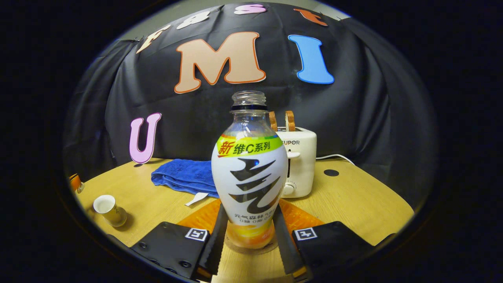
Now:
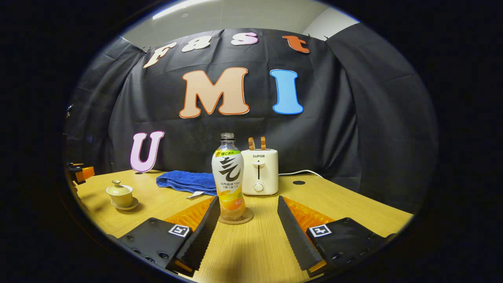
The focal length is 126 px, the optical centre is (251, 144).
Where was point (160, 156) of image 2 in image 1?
[159, 142]
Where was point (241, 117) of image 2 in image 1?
[256, 86]
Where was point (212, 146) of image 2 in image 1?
[219, 125]
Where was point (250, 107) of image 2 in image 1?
[266, 73]
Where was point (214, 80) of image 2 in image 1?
[217, 46]
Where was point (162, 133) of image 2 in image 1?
[159, 115]
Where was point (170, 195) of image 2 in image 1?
[166, 198]
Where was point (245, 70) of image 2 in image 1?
[256, 34]
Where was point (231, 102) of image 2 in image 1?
[240, 68]
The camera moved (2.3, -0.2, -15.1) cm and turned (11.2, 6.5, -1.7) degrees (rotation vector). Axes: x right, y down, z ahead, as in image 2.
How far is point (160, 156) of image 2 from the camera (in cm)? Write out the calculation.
In image 1: (159, 142)
Lens distortion: too large to triangulate
Estimated depth: about 58.5 cm
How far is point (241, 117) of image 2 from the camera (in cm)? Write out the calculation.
In image 1: (256, 86)
Lens distortion: too large to triangulate
Estimated depth: about 59.4 cm
